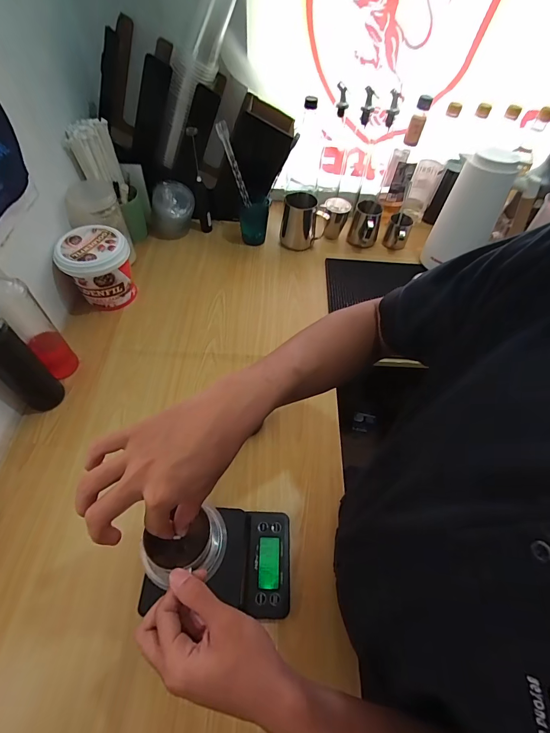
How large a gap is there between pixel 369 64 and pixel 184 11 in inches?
15.14

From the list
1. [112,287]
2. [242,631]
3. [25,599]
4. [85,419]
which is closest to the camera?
[242,631]

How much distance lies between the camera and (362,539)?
337 millimetres

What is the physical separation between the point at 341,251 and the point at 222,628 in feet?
2.655

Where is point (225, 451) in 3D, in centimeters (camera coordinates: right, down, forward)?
(-4.0, 6.9, 28.1)

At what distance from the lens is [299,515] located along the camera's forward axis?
1.768 ft

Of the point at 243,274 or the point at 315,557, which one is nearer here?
the point at 315,557

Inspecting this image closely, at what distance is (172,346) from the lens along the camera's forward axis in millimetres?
697

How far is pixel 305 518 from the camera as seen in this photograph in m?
0.538

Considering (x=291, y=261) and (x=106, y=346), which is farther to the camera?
(x=291, y=261)

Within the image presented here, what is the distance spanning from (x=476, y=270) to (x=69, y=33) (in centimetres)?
90.1

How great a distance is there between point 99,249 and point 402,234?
684 millimetres

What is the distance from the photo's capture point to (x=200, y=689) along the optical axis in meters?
0.265

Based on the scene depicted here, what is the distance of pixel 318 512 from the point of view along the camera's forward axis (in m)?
0.545

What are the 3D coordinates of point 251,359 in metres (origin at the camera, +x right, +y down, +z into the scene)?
(-0.046, -0.014, 0.682)

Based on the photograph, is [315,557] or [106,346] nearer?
[315,557]

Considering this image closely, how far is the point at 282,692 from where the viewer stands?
10.51 inches

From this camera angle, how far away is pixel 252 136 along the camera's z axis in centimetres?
76.2

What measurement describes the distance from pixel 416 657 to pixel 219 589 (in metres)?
0.277

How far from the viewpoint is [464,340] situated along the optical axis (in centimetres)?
28.9

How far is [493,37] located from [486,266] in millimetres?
776

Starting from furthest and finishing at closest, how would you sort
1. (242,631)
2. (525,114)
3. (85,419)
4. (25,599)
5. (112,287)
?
(525,114) > (112,287) > (85,419) > (25,599) > (242,631)

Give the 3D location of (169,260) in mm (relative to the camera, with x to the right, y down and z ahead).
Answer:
(-248, -250, 815)
